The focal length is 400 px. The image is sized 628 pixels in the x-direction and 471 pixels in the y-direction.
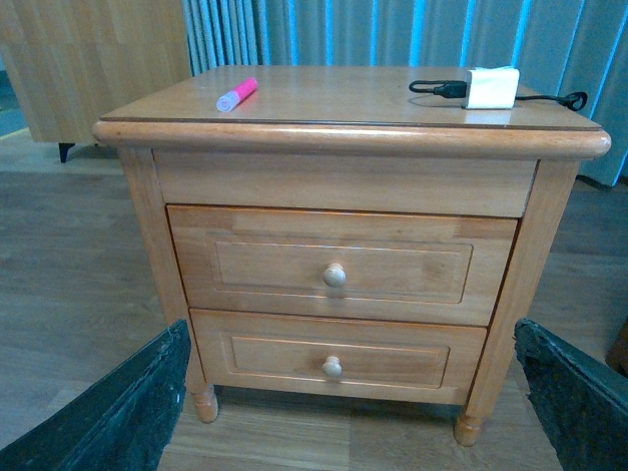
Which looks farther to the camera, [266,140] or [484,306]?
[484,306]

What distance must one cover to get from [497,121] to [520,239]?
128 millimetres

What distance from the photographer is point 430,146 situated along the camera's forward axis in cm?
36.4

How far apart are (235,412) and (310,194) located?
18.21 inches

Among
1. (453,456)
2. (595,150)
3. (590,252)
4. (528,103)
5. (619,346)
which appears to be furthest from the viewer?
(590,252)

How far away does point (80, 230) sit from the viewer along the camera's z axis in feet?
4.19

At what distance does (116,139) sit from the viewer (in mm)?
389

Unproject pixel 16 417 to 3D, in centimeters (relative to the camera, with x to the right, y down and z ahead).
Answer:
(-51.9, 31.7, 68.6)

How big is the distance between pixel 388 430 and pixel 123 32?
1484 mm

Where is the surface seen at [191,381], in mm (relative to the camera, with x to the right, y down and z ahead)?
(-185, 221, 600)

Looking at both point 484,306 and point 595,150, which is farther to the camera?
point 484,306

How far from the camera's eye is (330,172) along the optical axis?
0.40 meters

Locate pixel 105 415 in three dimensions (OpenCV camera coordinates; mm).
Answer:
(-35, 30, 66)

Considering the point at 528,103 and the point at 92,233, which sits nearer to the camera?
the point at 528,103

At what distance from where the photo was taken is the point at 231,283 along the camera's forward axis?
1.595ft

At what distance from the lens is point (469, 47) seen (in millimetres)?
1293

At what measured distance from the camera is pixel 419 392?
0.56m

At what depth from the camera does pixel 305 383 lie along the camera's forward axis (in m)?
0.57

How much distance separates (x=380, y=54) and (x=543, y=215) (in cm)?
109.6

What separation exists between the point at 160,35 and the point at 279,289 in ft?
4.11

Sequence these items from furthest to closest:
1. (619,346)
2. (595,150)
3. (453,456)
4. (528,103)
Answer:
(619,346)
(453,456)
(528,103)
(595,150)

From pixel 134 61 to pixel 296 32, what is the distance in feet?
1.96

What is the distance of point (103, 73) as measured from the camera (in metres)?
1.47
